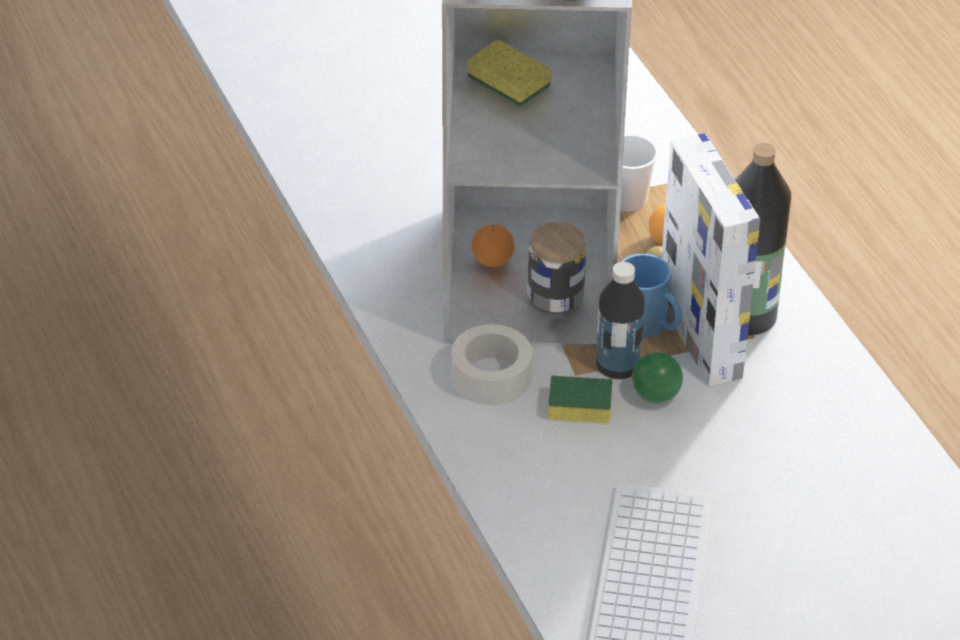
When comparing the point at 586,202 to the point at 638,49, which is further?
the point at 638,49

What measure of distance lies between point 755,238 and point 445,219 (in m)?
0.424

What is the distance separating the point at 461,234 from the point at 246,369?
78.7 centimetres

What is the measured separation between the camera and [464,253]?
12.644 ft

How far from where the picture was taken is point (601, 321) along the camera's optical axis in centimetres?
361.8

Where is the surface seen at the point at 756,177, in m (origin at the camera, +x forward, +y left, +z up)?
(3.567, -0.380, 0.196)

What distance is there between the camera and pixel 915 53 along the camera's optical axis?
5198 mm

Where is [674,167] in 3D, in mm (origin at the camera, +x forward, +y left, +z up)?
(3594, -269, 211)

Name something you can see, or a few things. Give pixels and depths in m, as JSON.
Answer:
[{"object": "bottle", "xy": [620, 324], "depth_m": 3.599}, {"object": "cup", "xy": [637, 171], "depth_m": 3.865}]

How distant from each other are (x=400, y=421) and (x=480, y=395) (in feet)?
2.751

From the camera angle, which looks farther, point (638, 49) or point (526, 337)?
point (638, 49)

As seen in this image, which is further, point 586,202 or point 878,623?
point 586,202

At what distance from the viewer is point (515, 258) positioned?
3847 mm

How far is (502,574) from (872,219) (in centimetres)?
166.2

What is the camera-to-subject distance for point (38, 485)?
433.8 centimetres

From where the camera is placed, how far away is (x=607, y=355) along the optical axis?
364.8 centimetres

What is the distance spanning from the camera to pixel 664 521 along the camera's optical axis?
3.458 meters

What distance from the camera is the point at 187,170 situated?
16.156ft
